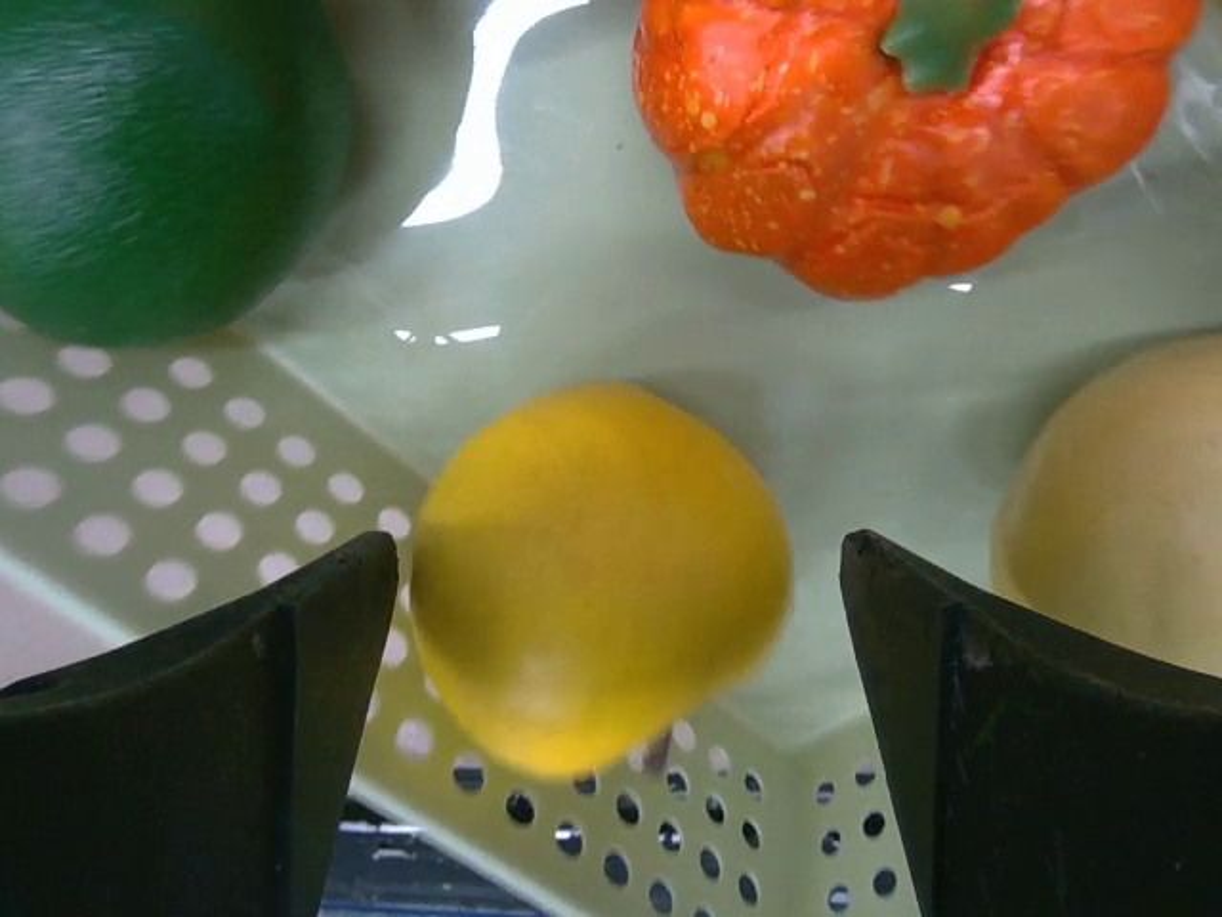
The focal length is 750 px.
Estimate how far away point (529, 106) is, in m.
0.149
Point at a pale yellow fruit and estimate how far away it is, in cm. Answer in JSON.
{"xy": [1127, 516], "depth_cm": 11.9}
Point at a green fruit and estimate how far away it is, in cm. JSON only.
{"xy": [153, 153], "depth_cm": 11.3}
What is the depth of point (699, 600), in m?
0.133
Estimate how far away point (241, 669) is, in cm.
8.9
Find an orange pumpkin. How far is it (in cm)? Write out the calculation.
Location: (898, 134)
Opposite edges: (661, 149), (1142, 149)
Apparent span = 1142 − 661 = 481 px
Physical span ≈ 6.6 cm
Distance from the camera = focal length × physical span / apparent span = 750 × 6.6 / 481 = 10.3 cm
